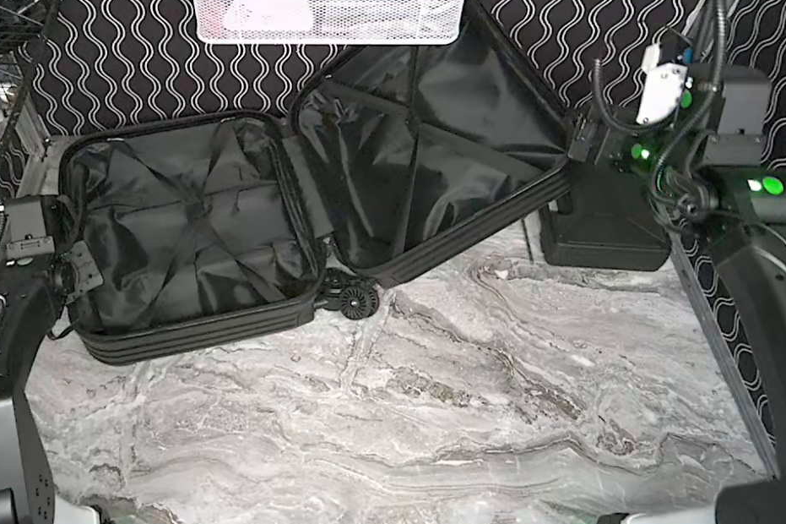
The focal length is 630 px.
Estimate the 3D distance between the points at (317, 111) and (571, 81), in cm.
47.7
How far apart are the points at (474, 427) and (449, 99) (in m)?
0.499
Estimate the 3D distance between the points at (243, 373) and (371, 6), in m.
0.588
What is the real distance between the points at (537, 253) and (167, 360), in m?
0.626
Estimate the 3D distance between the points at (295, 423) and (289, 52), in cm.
62.7
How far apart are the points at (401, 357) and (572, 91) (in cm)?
61.9
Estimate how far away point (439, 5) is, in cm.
96.0
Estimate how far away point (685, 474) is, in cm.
83.7
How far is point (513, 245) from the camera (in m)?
1.071
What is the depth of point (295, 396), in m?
0.905
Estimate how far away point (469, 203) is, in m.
0.955
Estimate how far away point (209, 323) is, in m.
0.866
